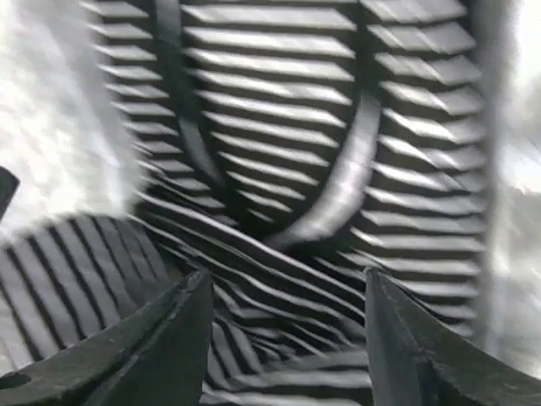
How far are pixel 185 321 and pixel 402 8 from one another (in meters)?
0.117

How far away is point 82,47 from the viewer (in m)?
0.306

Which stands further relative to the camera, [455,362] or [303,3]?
[303,3]

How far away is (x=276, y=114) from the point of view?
0.742 ft

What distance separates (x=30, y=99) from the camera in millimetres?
383

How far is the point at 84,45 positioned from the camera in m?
0.304

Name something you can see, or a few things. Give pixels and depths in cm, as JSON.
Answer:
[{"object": "striped cloth", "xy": [309, 55], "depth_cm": 20.1}]

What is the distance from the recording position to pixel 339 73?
0.195m

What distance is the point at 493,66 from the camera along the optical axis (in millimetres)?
156

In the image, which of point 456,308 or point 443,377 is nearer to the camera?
point 443,377

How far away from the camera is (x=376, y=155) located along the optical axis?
20.0 centimetres

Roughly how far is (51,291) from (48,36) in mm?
154

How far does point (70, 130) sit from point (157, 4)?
14.9 centimetres

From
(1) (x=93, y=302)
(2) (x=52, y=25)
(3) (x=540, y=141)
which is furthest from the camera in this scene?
(2) (x=52, y=25)

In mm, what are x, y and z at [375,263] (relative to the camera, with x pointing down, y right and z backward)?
(26, 44, -226)

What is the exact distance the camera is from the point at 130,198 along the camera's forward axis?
13.76 inches

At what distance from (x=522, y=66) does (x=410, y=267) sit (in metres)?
0.092

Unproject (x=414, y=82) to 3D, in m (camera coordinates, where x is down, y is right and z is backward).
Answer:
(-0.040, 0.048, -0.176)
